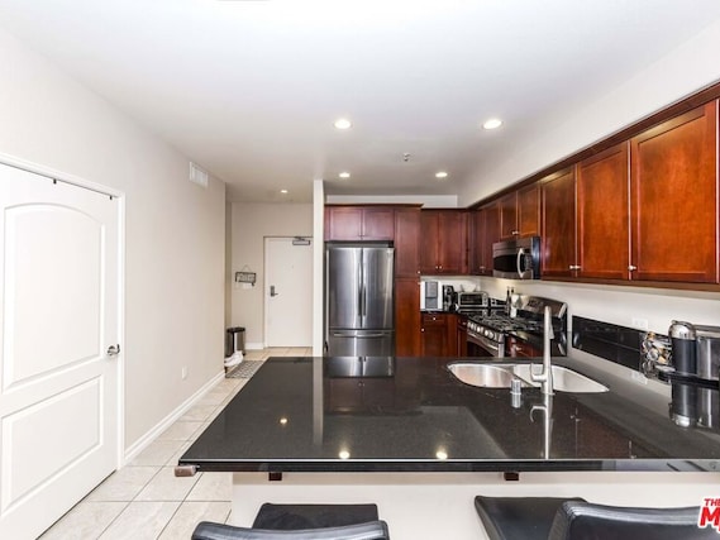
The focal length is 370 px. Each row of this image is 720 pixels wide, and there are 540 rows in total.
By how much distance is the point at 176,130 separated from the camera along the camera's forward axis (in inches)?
118

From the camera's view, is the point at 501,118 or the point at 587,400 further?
the point at 501,118

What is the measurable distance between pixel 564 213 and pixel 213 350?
4.05m

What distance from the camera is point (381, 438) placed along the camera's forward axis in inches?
47.1

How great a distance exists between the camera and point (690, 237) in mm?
1732

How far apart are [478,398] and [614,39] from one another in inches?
72.3

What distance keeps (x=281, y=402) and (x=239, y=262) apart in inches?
211

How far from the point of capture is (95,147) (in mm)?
2415

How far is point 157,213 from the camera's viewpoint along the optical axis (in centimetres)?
321

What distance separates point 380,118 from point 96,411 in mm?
2848

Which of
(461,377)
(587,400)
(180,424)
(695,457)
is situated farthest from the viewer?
(180,424)

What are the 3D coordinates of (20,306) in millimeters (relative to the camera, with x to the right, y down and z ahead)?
(-1762, 190, 1879)

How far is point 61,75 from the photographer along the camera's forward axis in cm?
211

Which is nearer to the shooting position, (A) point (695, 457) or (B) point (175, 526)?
(A) point (695, 457)

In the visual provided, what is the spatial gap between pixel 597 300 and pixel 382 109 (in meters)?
2.12

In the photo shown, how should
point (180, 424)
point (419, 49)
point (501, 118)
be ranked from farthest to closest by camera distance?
1. point (180, 424)
2. point (501, 118)
3. point (419, 49)

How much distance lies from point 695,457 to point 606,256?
147cm

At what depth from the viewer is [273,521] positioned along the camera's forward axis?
1128 millimetres

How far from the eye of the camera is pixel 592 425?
1.32m

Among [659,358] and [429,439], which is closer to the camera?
[429,439]

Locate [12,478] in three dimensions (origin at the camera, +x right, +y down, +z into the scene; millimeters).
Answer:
(-1754, 1051, 1821)

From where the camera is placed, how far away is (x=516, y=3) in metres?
1.55

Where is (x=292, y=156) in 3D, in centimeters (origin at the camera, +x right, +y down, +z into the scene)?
(-67, -113, 363)
